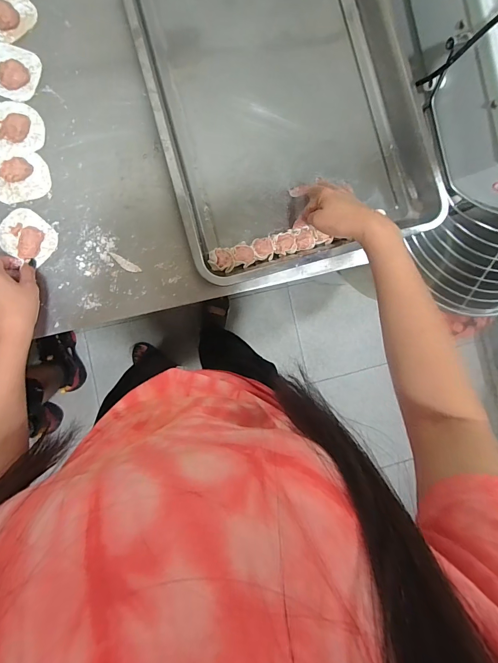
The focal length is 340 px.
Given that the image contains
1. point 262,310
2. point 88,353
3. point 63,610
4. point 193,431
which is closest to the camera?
point 63,610

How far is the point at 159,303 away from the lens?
0.49 metres

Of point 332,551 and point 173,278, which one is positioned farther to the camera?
point 173,278

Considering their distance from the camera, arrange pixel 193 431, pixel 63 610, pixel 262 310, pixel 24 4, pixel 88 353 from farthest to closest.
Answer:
pixel 262 310
pixel 88 353
pixel 24 4
pixel 193 431
pixel 63 610

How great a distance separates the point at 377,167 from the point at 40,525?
600mm

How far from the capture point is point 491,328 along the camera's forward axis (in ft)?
4.96

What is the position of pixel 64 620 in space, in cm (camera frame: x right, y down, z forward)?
(-7.6, 11.3, 15.3)

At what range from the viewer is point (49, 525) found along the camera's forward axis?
173 millimetres

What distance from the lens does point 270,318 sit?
1354mm

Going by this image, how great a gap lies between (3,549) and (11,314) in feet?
0.95

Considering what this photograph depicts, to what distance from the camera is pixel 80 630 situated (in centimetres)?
15.3

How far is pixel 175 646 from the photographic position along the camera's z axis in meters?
0.15

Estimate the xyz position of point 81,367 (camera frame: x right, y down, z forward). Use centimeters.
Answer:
(-60.3, 11.0, 118.4)

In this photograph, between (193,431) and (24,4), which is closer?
(193,431)

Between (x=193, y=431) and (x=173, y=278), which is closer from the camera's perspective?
(x=193, y=431)

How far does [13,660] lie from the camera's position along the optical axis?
0.477ft

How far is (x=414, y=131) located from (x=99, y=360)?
44.20 inches

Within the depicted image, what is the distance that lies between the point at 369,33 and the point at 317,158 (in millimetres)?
214

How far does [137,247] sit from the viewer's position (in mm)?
467

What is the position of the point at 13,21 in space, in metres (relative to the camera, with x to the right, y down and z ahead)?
(-0.325, -0.426, 0.366)

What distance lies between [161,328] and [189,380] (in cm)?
91.9

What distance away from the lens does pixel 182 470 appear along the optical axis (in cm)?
19.7

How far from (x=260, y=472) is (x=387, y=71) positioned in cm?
60.4
